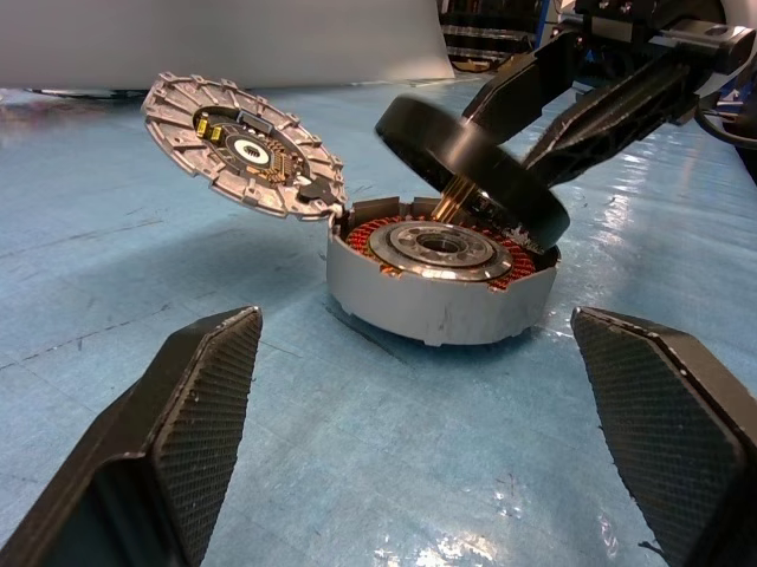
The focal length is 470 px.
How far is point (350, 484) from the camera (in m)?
0.122
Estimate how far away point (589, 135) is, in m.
0.157
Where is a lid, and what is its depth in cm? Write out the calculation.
Location: (219, 130)
Edge pixels: (148, 93), (344, 203)
Size in the image = sqrt((344 - 148)^2 + (203 - 93)^2) = 225 px
Real size ≈ 8.9 cm
Distance from the camera = focal length * real size / size in the image = 470 * 8.9 / 225 = 18.6 cm
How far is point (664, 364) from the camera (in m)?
0.071
